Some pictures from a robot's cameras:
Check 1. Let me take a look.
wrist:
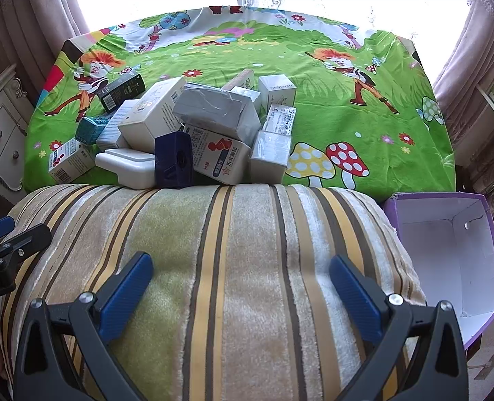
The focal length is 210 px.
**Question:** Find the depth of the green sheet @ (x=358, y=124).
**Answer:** About 27.5 cm.

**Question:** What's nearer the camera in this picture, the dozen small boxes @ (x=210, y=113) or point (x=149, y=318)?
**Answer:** Point (x=149, y=318), I think.

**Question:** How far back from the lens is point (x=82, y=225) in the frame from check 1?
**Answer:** It's roughly 12.2 cm from the lens.

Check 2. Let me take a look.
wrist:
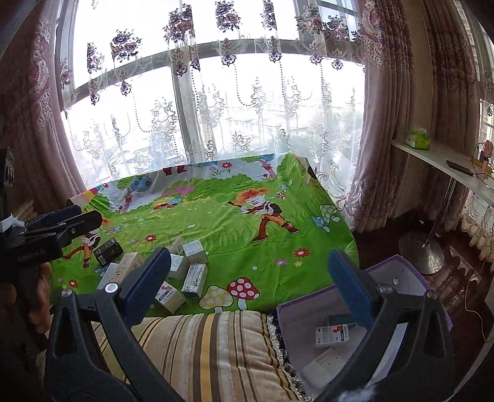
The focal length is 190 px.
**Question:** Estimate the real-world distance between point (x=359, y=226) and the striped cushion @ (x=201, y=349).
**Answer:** Around 116.2 cm.

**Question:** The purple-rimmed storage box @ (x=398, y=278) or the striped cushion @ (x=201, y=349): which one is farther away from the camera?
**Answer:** The purple-rimmed storage box is the more distant one.

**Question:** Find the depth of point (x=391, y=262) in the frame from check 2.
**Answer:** It's about 31.7 cm away.

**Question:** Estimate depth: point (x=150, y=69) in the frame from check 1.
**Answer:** 35.6 cm or so.

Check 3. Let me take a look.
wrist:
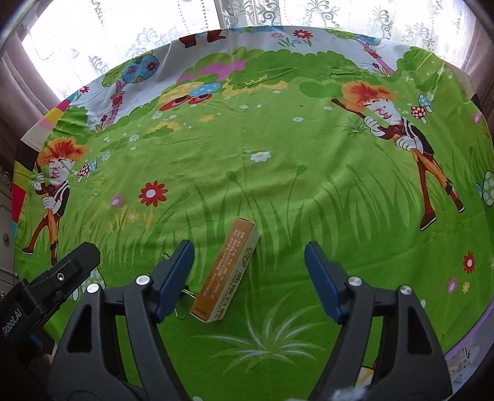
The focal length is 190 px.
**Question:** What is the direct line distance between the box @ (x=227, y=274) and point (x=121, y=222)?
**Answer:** Just about 15.0 cm.

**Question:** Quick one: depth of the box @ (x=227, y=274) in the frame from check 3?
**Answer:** Depth: 11.6 cm.

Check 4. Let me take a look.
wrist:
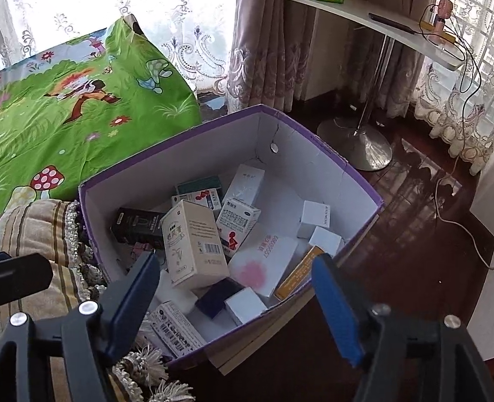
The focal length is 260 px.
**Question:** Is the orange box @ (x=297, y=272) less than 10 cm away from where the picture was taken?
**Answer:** nope

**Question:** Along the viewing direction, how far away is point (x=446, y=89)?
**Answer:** I'd say 104.6 cm.

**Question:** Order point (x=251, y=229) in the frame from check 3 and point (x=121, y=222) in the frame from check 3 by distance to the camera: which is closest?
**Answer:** point (x=251, y=229) in the frame from check 3

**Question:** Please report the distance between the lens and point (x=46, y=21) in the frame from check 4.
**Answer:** 49.3 cm from the camera.

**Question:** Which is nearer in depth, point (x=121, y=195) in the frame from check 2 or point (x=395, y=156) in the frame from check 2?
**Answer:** Point (x=121, y=195) in the frame from check 2, I think.

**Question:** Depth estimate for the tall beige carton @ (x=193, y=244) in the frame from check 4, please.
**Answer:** 28.6 cm or so.

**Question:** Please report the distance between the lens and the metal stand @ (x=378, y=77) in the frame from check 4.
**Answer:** About 97.3 cm.

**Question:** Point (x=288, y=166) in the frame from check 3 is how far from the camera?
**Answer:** It's about 18.7 cm away.

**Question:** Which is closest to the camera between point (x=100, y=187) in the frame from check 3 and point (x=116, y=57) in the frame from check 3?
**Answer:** Should be point (x=100, y=187) in the frame from check 3.

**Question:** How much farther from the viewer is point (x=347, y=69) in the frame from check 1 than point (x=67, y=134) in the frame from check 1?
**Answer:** by 9.3 cm

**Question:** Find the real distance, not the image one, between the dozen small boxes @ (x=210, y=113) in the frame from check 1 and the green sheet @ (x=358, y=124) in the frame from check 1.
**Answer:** The distance is about 23.3 cm.

